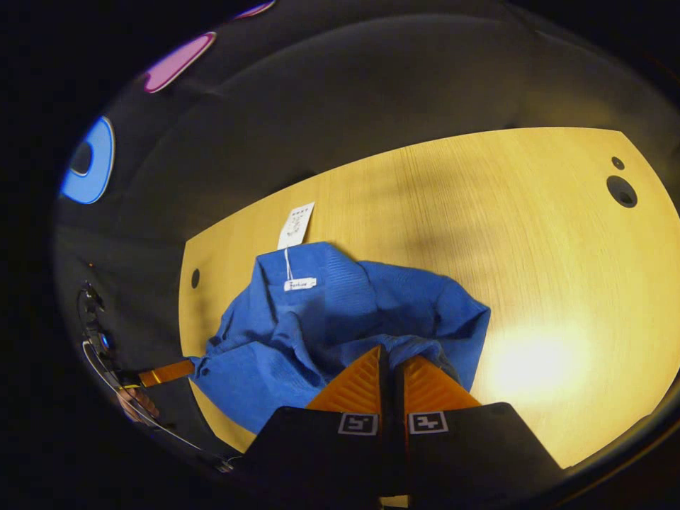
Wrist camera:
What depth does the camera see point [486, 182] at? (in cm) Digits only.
21.1
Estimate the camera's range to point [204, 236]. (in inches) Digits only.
21.5
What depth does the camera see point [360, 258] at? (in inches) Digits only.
10.6
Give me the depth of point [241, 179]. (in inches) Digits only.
14.0
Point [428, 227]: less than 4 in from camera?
no
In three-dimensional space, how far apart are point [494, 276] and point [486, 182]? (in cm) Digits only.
12.8
